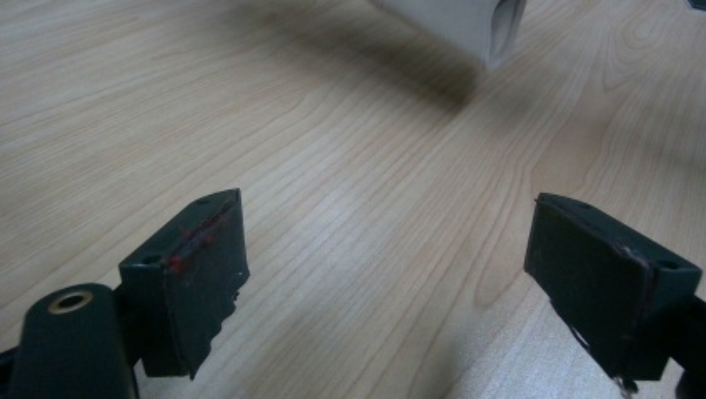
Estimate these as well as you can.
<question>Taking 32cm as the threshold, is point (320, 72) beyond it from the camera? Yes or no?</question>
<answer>no</answer>
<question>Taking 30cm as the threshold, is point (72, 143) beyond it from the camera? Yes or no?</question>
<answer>no</answer>
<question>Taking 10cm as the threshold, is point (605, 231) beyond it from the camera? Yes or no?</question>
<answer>no</answer>
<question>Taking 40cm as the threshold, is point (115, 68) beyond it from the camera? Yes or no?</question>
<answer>no</answer>
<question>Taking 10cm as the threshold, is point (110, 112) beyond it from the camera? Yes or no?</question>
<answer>yes</answer>
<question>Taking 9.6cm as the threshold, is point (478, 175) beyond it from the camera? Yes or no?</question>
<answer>yes</answer>
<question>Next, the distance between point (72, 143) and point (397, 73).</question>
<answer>17.6cm</answer>
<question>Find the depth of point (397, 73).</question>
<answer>22.5cm</answer>
